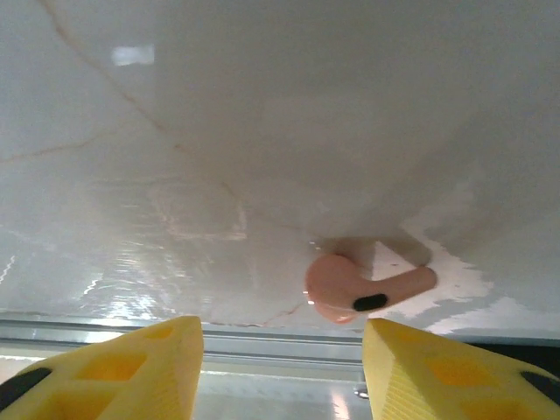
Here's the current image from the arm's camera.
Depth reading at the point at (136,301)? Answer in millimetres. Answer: 128 mm.
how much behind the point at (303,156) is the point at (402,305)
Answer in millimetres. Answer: 44 mm.
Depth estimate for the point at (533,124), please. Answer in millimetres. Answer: 53 mm.
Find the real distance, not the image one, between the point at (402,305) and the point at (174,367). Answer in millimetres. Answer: 71 mm.
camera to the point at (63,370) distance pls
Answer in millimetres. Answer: 63 mm.
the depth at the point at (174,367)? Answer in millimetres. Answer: 71 mm.
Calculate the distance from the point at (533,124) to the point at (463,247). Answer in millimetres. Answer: 35 mm.
